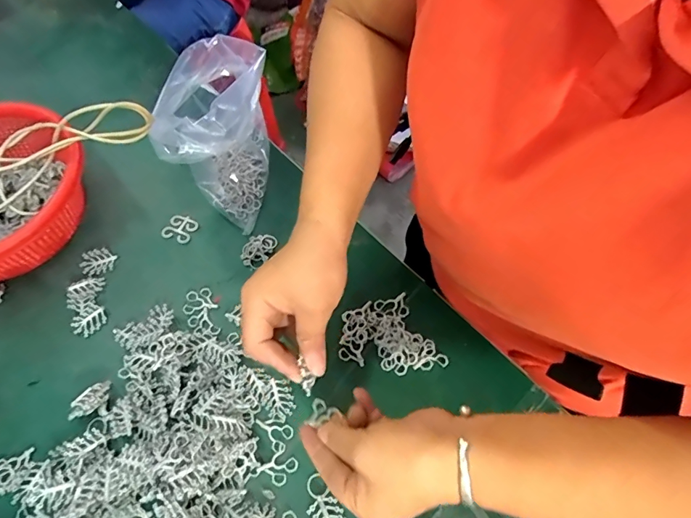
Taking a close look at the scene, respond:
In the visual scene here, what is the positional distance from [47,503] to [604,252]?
16.73 inches

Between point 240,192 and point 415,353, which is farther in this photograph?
point 240,192

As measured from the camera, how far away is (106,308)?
1.396 feet

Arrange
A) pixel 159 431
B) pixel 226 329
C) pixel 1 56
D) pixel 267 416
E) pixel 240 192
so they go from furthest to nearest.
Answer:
pixel 1 56
pixel 240 192
pixel 226 329
pixel 267 416
pixel 159 431

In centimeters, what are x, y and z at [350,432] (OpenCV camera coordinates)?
(0.2, 11.7, 28.5)

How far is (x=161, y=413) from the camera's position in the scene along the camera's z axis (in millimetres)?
359

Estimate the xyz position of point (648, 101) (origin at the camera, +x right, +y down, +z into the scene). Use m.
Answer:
(0.116, -0.061, 0.177)

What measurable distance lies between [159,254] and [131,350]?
0.117 meters

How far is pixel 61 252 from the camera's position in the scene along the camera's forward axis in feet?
1.487

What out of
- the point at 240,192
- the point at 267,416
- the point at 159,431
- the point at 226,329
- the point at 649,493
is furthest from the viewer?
the point at 240,192

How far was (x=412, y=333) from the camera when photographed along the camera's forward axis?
0.427 meters

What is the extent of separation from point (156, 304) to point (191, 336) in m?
0.059

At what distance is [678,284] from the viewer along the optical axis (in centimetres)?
16.5

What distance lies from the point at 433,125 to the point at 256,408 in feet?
0.936

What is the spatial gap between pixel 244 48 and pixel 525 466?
0.459 metres

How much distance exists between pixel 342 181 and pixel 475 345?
226 millimetres

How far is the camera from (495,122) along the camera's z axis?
0.225 metres

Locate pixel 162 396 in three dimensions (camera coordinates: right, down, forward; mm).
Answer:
(-176, 131, 385)

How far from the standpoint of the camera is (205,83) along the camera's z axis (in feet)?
1.553

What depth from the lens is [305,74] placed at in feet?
5.023

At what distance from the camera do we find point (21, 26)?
62.9cm

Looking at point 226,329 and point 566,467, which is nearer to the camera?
point 566,467

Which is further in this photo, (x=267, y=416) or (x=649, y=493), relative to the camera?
(x=267, y=416)
